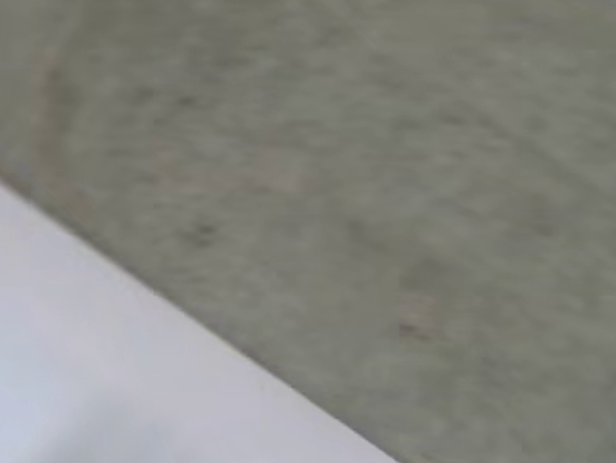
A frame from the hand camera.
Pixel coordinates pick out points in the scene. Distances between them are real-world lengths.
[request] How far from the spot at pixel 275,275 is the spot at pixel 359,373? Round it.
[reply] 12 cm
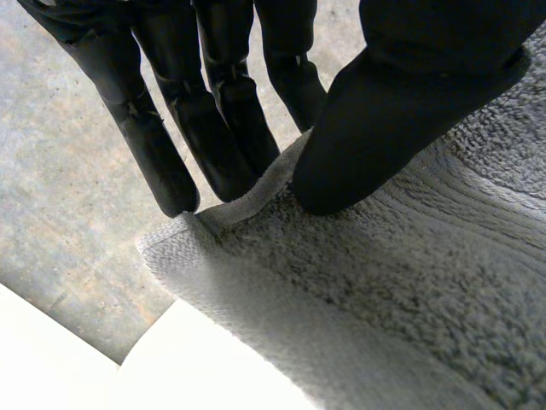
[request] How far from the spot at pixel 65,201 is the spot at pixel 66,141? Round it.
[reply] 9 cm
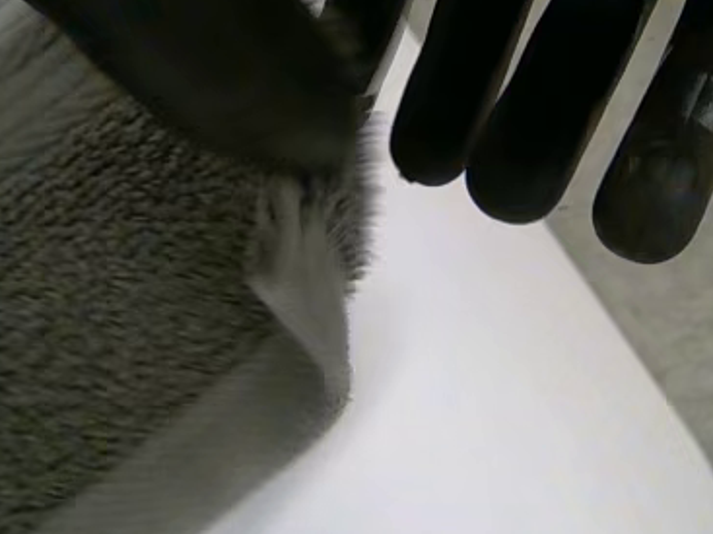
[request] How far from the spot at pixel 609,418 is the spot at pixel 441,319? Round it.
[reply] 16 cm
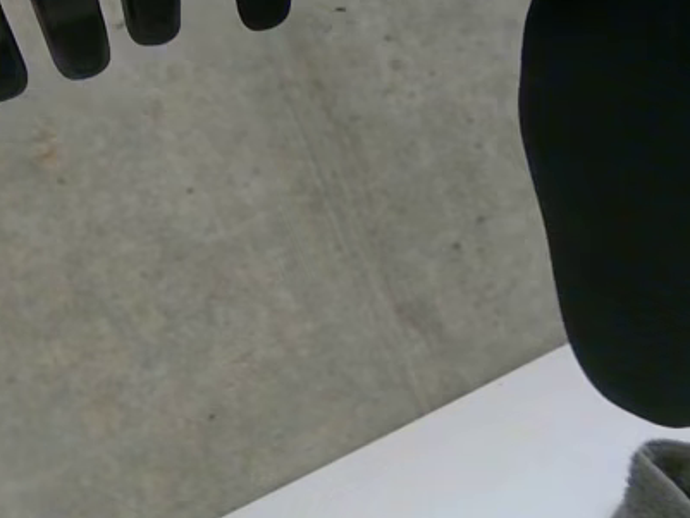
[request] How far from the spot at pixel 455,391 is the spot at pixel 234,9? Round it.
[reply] 46 cm
